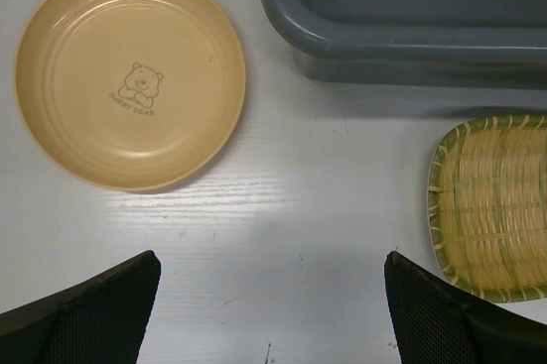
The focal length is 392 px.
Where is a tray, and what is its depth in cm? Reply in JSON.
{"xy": [518, 210], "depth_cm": 36.8}
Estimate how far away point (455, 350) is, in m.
0.09
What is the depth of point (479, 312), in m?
0.09
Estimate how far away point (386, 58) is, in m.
0.23
